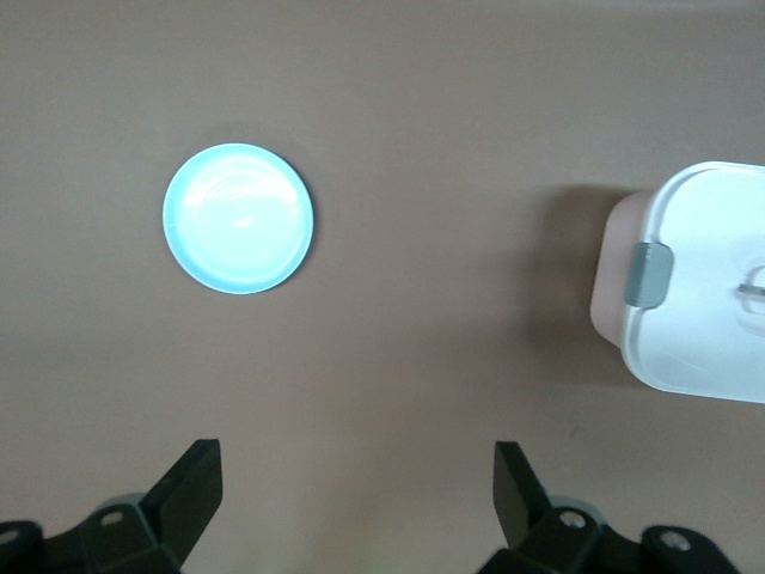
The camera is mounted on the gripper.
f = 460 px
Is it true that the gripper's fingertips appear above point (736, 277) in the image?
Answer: No.
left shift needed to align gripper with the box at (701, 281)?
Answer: No.
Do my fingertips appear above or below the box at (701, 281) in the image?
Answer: In the image, the fingertips are below the box at (701, 281).
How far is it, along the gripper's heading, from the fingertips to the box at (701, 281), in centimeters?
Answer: 30.1 cm or so.
